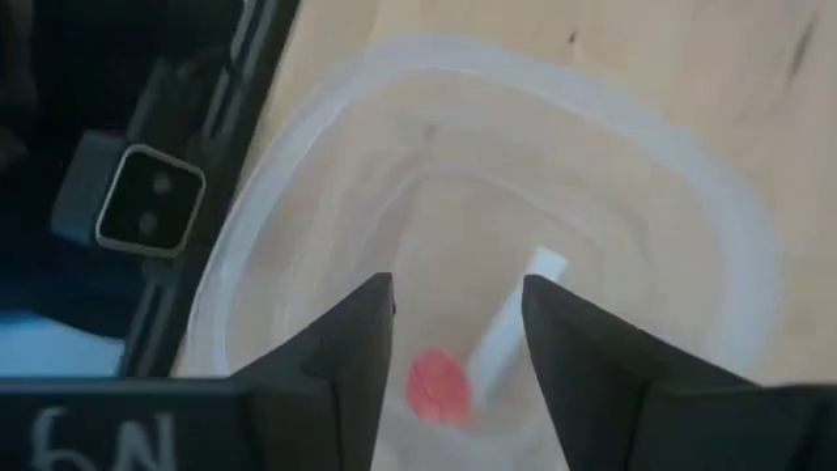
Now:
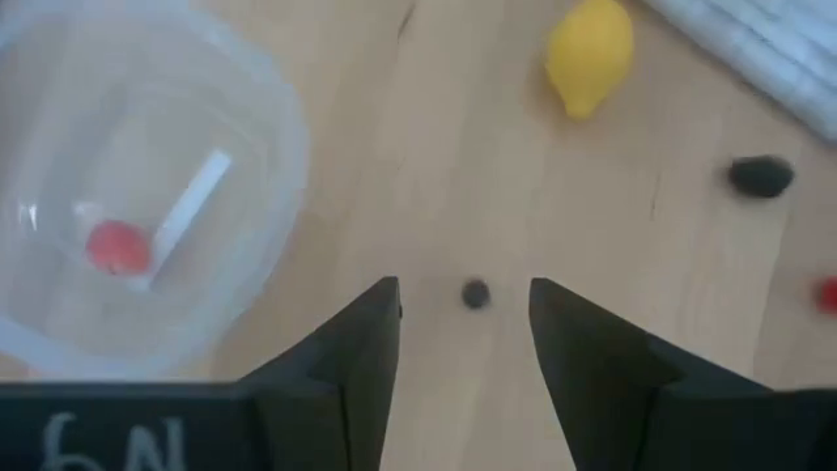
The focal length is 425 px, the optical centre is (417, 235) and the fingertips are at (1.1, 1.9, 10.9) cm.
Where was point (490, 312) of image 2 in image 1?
out of view
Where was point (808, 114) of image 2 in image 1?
out of view
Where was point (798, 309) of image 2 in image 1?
out of view
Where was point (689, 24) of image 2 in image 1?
out of view
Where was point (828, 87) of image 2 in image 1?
out of view
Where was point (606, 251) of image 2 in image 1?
out of view
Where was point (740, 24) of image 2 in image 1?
out of view
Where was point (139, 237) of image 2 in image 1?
[454, 368]
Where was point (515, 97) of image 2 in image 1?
out of view
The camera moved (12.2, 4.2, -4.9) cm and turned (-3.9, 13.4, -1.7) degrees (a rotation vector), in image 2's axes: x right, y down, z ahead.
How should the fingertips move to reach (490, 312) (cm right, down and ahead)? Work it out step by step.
Match in image 1: out of view, so can't triangulate
Depth ≈ 23.1 cm
Right of the camera = (x − centre x) × depth ÷ focal length = (490 − 417) × 23.1 ÷ 425 = 4.0 cm
Down from the camera = (y − centre y) × depth ÷ focal length = (312 − 235) × 23.1 ÷ 425 = 4.2 cm
Offset = (right, down, depth) − fingertips = (4.0, 4.2, 23.1) − (1.1, 1.9, 10.9) = (2.9, 2.3, 12.2) cm
Between the fingers? no
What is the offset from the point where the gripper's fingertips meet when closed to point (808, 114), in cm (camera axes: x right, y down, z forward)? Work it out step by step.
Match in image 1: out of view, so can't triangulate
Depth ≈ 23.5 cm
Right of the camera ≈ 22.0 cm
Down from the camera ≈ -6.8 cm
Offset = (right, down, depth) − fingertips = (22.0, -6.8, 23.5) − (1.1, 1.9, 10.9) = (20.9, -8.7, 12.6) cm
Between the fingers? no
